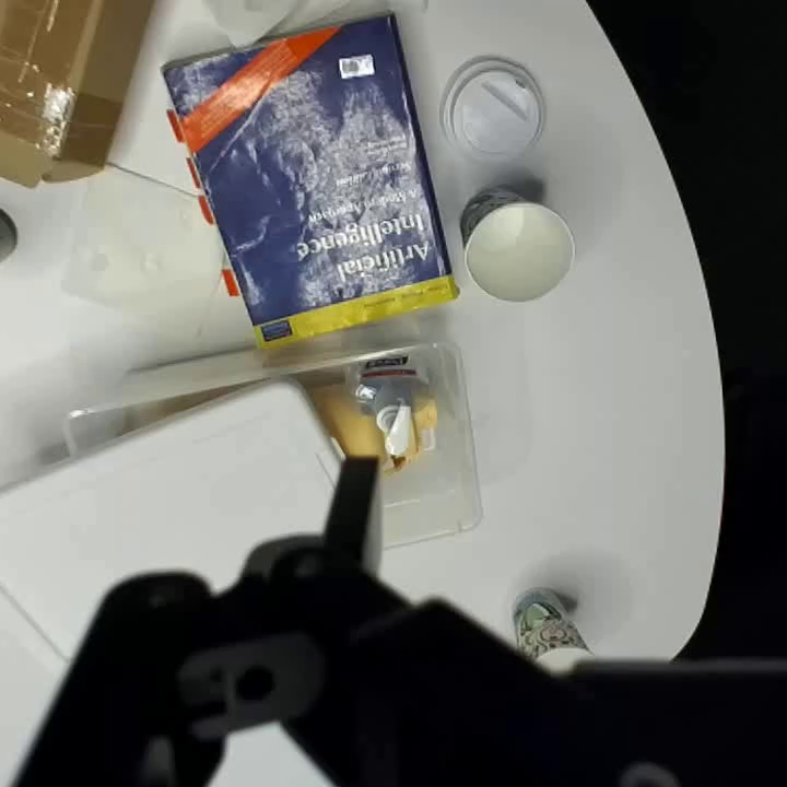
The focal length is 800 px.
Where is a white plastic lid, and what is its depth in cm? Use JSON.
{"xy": [493, 105], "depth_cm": 68.3}
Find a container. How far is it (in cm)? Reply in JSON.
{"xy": [430, 493], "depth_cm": 83.0}
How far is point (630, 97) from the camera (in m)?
0.714
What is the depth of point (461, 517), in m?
0.792
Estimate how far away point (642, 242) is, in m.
0.782
